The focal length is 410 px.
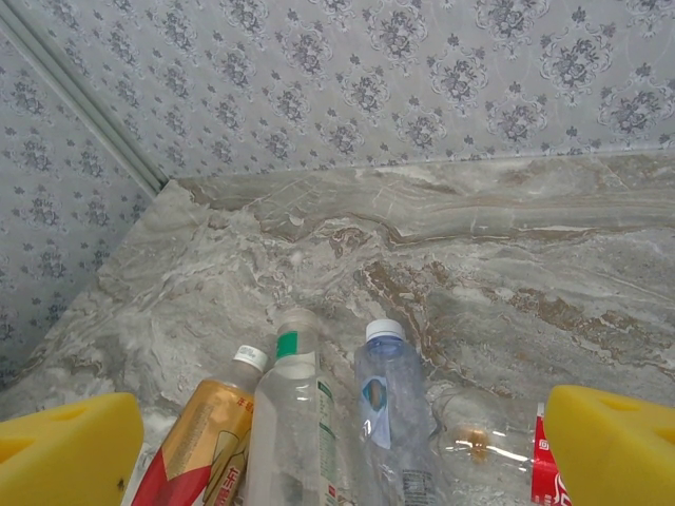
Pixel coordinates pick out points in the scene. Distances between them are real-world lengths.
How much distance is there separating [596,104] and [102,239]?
2.542 ft

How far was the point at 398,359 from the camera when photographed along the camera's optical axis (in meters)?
0.35

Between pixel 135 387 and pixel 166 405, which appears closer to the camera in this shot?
pixel 166 405

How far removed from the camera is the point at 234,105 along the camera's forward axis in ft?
1.99

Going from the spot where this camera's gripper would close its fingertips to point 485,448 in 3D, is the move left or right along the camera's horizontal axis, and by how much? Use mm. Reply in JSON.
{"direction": "right", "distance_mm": 109}

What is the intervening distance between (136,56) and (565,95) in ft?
1.88

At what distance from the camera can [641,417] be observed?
0.07 meters

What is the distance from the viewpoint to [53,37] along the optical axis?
61.8 cm

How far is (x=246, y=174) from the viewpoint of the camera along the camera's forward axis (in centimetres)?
68.7

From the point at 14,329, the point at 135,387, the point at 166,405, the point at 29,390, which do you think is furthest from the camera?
the point at 14,329

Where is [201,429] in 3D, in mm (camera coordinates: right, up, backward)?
(-110, -142, -329)

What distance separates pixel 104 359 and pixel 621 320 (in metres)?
0.56

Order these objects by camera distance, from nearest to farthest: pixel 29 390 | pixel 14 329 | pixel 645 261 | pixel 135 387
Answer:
pixel 645 261
pixel 135 387
pixel 29 390
pixel 14 329

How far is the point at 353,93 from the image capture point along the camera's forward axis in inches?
20.62

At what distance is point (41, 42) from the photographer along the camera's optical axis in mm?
618

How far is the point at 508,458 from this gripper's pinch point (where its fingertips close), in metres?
0.27

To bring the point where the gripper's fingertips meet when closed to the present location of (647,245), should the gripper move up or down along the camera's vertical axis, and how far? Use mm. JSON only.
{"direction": "up", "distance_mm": 43}

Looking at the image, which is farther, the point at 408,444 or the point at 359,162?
the point at 359,162

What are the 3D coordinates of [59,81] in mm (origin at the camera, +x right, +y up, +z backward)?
(-447, 275, -653)

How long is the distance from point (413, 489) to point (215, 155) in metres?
0.61

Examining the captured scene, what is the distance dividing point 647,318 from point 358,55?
1.295ft

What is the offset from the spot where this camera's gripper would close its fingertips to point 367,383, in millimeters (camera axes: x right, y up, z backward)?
(23, -75, -256)

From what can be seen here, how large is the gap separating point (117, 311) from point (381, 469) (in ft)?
1.42

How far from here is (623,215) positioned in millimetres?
393

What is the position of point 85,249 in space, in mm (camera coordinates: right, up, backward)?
(-441, 7, -712)

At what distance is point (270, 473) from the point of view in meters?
0.29

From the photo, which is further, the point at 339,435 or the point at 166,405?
the point at 166,405
